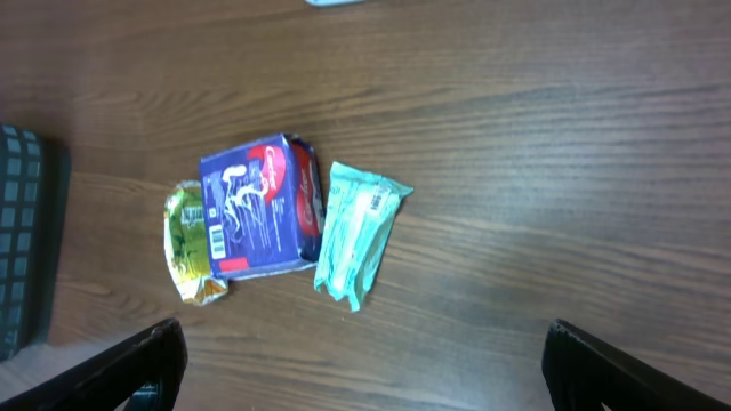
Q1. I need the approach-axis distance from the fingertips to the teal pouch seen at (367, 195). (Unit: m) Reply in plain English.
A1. The remaining forward travel before the fingers are even with the teal pouch seen at (367, 195) is 0.249m.

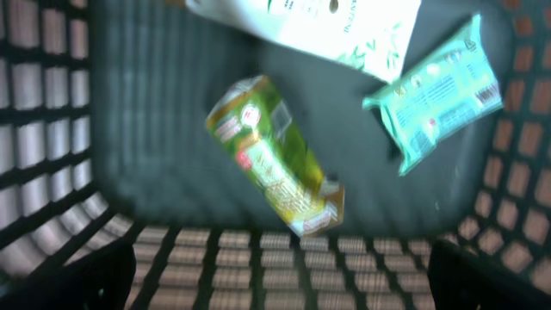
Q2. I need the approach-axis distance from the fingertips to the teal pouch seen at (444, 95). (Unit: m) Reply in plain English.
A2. The remaining forward travel before the fingers are even with the teal pouch seen at (444, 95) is 0.167m.

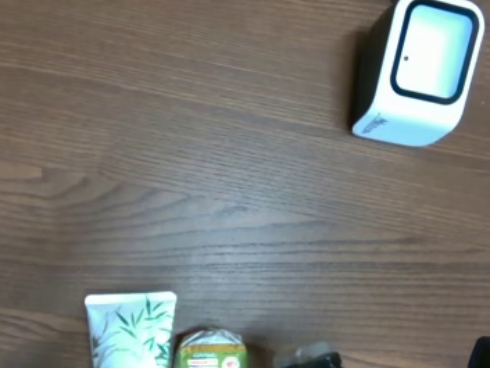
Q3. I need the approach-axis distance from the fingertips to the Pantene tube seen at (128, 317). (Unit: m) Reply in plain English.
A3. The remaining forward travel before the fingers are even with the Pantene tube seen at (128, 317) is 0.231m.

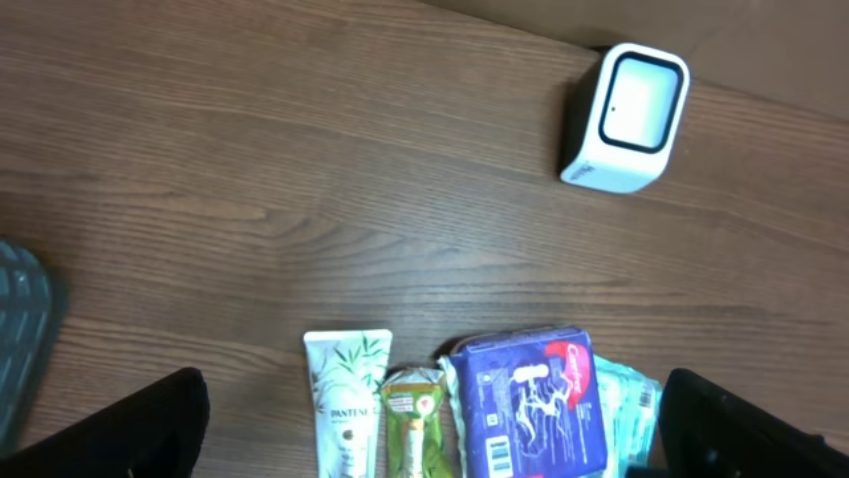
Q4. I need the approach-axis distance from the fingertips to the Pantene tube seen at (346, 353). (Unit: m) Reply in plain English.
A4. The remaining forward travel before the fingers are even with the Pantene tube seen at (346, 353) is 0.225m.

